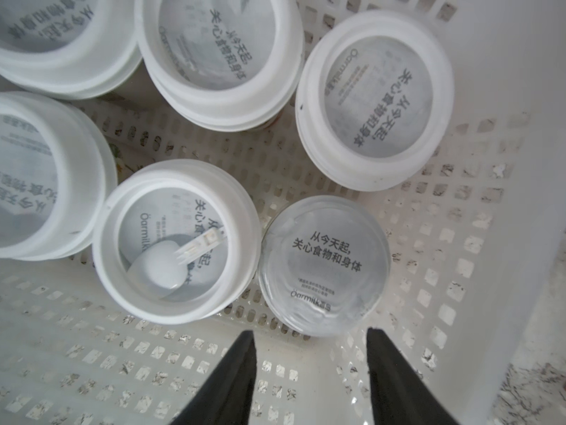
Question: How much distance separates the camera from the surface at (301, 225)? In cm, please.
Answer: 12.5 centimetres

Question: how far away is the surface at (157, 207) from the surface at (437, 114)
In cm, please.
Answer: 12.7 centimetres

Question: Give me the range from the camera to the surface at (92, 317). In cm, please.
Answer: 17.6 centimetres

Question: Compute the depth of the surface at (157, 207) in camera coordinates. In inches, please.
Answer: 4.5 inches

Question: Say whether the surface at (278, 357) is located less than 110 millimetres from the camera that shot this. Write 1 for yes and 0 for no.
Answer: 0

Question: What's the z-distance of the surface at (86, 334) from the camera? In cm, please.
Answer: 16.5 centimetres

